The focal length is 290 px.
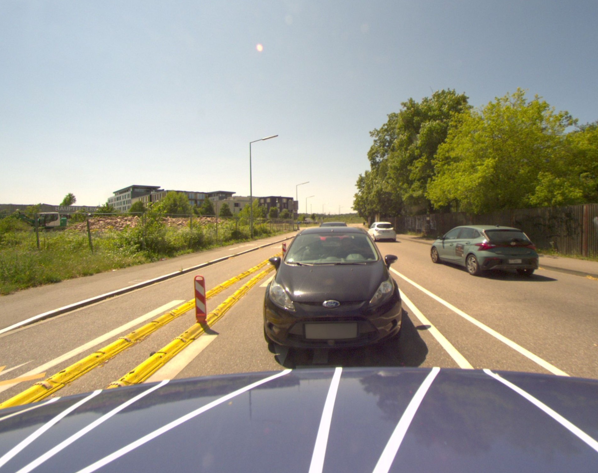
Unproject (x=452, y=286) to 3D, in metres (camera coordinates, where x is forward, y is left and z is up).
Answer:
(6.87, -3.92, -1.27)

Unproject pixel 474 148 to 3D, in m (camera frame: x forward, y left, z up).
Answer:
(13.02, -8.73, 4.35)

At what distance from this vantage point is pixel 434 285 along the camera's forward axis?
7018mm

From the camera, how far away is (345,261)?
4918 millimetres

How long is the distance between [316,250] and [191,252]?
38.9 feet

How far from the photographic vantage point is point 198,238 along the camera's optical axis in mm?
17099

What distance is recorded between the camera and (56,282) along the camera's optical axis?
8.57 meters

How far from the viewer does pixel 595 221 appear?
29.5 feet

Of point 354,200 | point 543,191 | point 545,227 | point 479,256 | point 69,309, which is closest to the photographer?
point 69,309

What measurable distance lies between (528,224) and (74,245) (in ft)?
69.9

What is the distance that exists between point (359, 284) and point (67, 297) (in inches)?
288

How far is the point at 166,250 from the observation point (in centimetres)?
1418

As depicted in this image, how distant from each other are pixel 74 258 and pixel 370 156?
3023cm

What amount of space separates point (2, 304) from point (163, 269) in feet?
14.2

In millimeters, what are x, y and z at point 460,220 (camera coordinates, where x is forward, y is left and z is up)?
(18836, -11458, 1137)

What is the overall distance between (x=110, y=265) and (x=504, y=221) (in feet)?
57.8

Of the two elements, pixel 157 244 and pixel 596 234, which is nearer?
pixel 596 234

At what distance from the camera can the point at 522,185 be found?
12.3m

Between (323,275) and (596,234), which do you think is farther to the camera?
(596,234)

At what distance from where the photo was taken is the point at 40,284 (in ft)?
27.3

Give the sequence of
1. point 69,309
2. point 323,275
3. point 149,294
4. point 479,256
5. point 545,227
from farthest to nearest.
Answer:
1. point 545,227
2. point 149,294
3. point 479,256
4. point 69,309
5. point 323,275

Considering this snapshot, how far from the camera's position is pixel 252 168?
82.5ft

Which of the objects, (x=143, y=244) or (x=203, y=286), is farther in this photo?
(x=143, y=244)
